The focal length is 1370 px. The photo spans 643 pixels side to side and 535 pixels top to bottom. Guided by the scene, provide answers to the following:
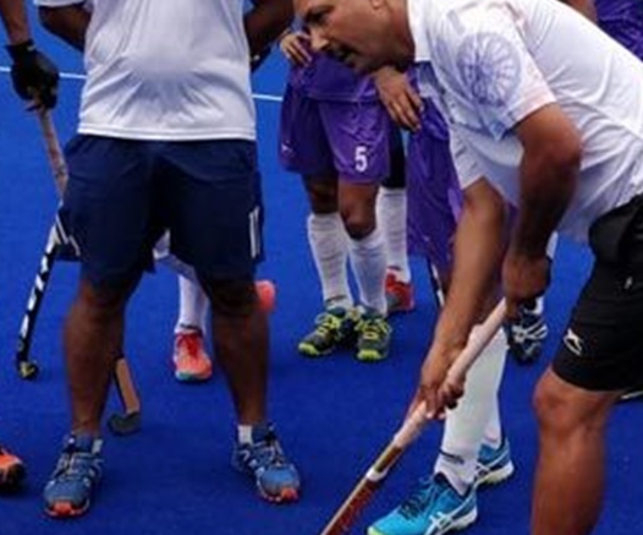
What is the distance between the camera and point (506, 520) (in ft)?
13.4

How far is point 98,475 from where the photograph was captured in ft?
14.1

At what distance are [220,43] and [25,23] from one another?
0.76 metres

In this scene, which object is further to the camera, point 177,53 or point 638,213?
point 177,53

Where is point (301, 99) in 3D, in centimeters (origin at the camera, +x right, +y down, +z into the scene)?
(-8, -69, 564)

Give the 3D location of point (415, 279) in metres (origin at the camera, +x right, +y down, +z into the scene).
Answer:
(0.46, 0.06, 6.62)

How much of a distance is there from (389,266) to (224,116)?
240 cm

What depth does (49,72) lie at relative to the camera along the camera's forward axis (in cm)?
451

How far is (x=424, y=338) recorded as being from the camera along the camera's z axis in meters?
5.82

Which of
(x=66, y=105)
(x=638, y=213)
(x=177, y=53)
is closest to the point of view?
(x=638, y=213)

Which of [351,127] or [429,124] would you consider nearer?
[429,124]

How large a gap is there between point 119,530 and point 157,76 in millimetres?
1328

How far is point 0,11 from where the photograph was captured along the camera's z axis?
14.6 ft

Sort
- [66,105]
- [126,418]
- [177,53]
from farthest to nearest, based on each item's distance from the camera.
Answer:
[66,105], [126,418], [177,53]

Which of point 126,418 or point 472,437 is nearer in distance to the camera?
point 472,437

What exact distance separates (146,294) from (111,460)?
190cm

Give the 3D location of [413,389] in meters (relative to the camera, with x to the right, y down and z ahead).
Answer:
(0.35, 0.46, 5.18)

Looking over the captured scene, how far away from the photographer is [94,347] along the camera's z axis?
13.7ft

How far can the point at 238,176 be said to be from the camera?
4.08 metres

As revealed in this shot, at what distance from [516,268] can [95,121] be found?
154 centimetres

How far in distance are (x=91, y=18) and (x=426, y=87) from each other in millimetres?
1450

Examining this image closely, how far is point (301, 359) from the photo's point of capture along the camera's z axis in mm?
5599

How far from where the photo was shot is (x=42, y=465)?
4.51 metres
